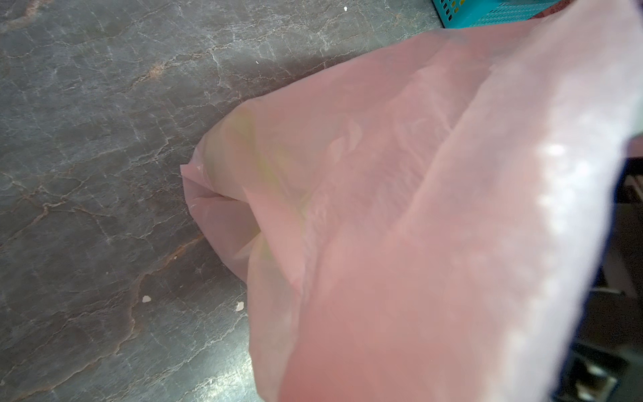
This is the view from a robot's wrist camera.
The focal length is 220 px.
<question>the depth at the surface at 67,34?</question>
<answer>Roughly 8.7 inches.</answer>
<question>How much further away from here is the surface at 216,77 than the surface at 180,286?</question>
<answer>Roughly 1.9 inches.</answer>
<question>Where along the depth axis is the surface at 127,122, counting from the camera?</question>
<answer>Roughly 8.8 inches.</answer>
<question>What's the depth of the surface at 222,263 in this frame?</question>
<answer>Roughly 8.8 inches.</answer>
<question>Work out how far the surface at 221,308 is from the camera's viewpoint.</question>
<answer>Roughly 8.5 inches.</answer>
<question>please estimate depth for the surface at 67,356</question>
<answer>Roughly 7.0 inches.</answer>
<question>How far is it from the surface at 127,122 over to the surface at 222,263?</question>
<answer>Roughly 6.3 inches.</answer>
